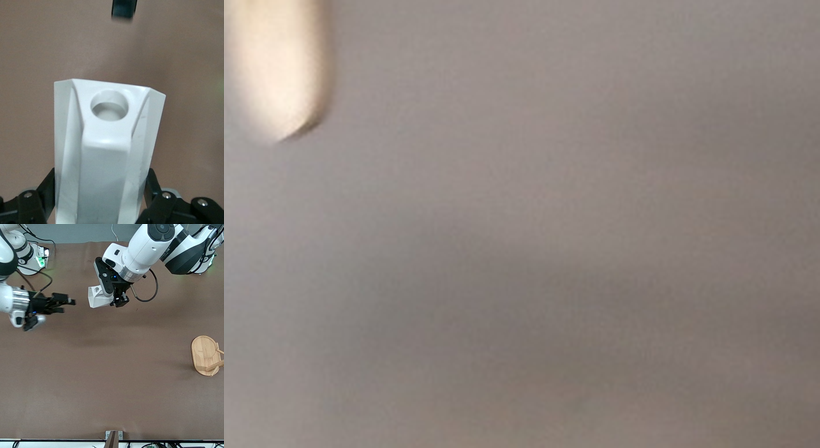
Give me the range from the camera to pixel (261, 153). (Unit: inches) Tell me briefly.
32 in.
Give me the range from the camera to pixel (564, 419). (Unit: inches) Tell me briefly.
23 in.
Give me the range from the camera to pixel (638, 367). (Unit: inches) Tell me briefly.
21 in.
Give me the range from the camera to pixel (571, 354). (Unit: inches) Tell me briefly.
23 in.
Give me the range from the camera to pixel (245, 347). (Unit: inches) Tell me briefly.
37 in.
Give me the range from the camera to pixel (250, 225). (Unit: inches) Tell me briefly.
35 in.
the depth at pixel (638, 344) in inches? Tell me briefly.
Around 21 in.
